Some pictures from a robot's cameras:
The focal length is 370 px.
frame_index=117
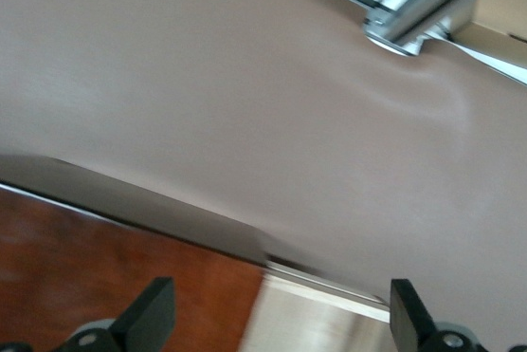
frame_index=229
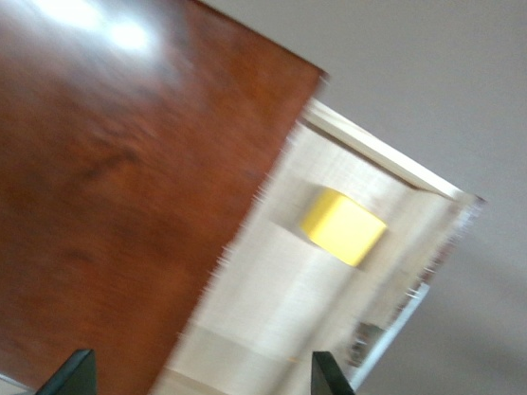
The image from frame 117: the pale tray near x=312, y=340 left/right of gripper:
Right.
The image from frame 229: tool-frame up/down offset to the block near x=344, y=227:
Up 2.1 inches.
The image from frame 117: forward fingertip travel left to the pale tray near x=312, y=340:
12.4 inches.
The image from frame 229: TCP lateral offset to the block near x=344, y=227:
Right 4.4 inches.
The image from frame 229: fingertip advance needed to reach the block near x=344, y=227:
6.4 inches.
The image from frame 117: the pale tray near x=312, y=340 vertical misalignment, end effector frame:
Down 8.4 inches.
